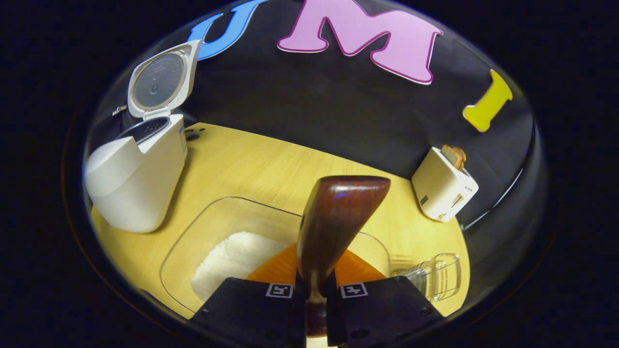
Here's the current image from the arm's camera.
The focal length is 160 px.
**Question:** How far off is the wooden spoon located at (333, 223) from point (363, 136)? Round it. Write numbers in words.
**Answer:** Thirty-nine centimetres.

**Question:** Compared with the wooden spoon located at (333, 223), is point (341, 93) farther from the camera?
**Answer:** Yes.

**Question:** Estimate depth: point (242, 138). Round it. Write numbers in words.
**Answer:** Forty-seven centimetres.

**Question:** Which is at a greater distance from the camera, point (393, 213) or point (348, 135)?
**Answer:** Point (348, 135).

